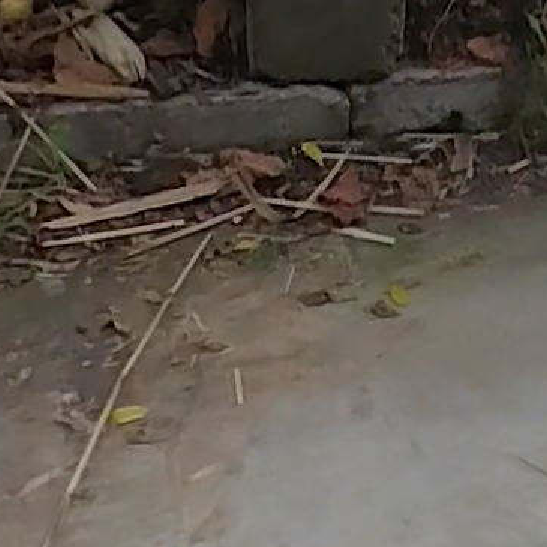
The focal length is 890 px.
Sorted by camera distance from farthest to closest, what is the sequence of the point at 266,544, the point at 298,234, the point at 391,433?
the point at 298,234, the point at 391,433, the point at 266,544

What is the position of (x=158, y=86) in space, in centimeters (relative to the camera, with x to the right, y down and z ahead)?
(-16.5, -26.8, 129.1)

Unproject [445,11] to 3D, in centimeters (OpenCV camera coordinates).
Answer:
(25.8, -39.1, 134.0)

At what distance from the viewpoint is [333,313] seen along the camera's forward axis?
1055 millimetres

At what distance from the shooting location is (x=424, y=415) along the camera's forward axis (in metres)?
0.93

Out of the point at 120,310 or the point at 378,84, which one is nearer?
the point at 120,310

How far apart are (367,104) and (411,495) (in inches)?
25.53

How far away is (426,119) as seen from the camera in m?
1.31

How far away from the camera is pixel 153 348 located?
3.312ft

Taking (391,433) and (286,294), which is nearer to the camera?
(391,433)

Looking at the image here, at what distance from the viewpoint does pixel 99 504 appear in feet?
2.80

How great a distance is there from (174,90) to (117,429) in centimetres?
56.5

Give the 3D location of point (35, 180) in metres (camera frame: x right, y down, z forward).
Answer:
(-0.324, -0.126, 1.224)

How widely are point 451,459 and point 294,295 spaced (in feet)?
1.00

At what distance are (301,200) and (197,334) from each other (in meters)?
0.29

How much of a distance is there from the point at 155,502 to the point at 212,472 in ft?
0.21

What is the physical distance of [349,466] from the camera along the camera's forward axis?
0.88 meters

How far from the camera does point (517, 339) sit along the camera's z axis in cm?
101.7

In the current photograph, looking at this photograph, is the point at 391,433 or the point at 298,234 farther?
the point at 298,234

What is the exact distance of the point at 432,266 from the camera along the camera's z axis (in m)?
1.13

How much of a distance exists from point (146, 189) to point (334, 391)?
46.7 cm

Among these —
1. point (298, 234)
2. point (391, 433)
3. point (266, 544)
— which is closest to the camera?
point (266, 544)

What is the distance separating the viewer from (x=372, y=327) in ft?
3.39
